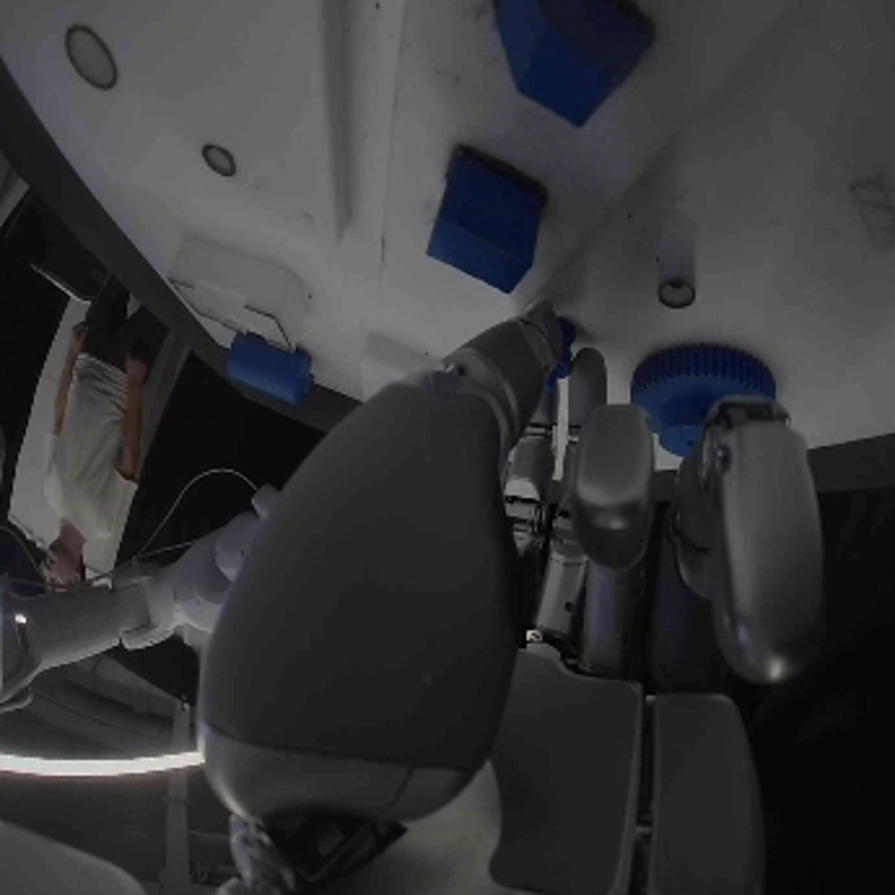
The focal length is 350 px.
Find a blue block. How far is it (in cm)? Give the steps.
Location: (489, 216)
Edges: (444, 200), (535, 243)
Size in the image = sqrt((535 - 444)^2 + (243 - 200)^2) = 101 px
Actual size ≈ 2.0 cm
Distance = focal length * actual size / size in the image = 350 * 2.0 / 101 = 6.9 cm
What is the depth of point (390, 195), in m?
0.086
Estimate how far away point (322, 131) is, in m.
0.071
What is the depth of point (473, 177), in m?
0.068
